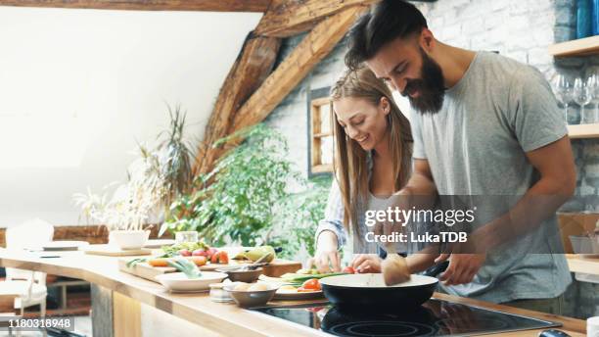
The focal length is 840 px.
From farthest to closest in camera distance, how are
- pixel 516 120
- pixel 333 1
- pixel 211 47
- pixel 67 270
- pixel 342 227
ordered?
pixel 211 47 > pixel 333 1 > pixel 67 270 > pixel 342 227 > pixel 516 120

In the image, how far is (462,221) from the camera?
8.54 feet

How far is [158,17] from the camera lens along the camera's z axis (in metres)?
6.67

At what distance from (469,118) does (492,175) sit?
171mm

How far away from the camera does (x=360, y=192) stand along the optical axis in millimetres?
2898

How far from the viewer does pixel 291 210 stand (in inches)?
250

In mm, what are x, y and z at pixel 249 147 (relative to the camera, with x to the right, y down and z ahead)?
(-427, -178, 7129)

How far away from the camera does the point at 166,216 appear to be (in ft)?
23.6

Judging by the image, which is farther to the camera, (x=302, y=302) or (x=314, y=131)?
(x=314, y=131)

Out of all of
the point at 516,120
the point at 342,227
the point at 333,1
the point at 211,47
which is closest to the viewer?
the point at 516,120

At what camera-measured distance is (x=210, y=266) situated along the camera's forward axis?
322 cm

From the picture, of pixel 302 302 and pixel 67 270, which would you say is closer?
pixel 302 302

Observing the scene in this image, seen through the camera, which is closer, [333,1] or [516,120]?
[516,120]

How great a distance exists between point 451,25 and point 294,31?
1.94m

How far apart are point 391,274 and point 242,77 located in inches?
204

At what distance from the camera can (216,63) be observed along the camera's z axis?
7.24 meters

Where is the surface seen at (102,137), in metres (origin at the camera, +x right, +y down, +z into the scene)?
(-1.74, -0.27, 7.43)

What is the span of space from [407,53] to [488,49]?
250cm

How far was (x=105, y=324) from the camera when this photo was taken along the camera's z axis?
374cm

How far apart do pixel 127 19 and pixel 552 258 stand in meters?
4.97

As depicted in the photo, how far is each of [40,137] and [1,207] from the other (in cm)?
73

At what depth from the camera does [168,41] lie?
689 centimetres

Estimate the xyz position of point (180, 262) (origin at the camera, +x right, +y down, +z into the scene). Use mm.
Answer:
(-389, 306, 2754)
